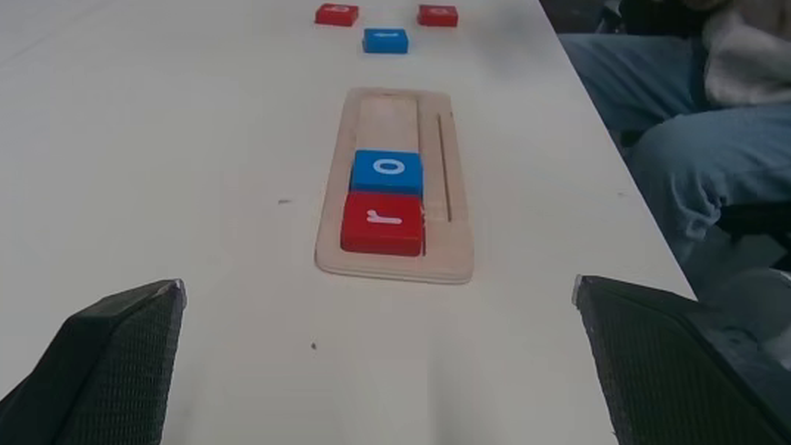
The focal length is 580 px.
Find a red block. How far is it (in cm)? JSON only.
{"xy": [380, 223], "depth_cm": 23.4}
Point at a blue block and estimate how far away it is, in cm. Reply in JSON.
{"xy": [380, 171], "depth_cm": 26.5}
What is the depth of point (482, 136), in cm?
31.9
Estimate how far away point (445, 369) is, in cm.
18.7
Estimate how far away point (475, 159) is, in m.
0.298
